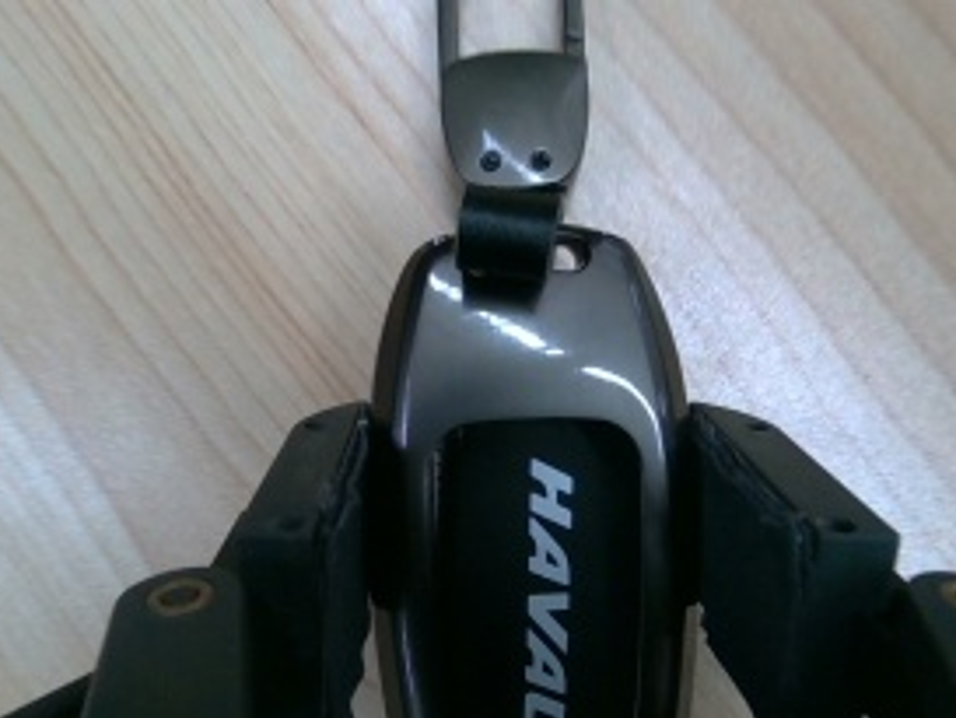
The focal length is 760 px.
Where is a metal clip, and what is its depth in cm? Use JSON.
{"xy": [513, 96], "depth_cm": 8.7}
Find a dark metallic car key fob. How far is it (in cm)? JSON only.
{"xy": [530, 404], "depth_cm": 8.2}
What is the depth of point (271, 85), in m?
0.119
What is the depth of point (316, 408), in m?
0.118
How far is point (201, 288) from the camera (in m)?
0.119
